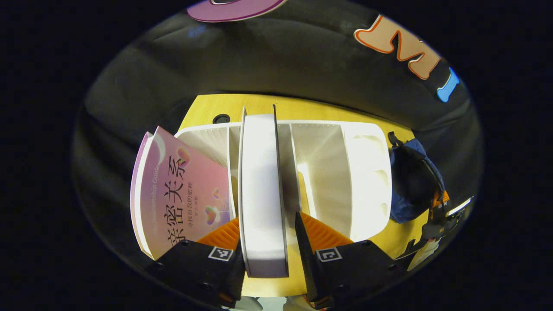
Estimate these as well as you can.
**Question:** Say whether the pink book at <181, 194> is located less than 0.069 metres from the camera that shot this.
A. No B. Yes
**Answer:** A

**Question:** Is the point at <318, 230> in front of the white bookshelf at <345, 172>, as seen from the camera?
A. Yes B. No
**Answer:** A

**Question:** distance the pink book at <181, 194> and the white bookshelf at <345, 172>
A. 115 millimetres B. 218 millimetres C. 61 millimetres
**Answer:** B

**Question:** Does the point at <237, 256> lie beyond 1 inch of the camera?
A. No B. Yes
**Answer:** B

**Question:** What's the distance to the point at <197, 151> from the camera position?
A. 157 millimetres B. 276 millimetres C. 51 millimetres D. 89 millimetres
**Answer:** A

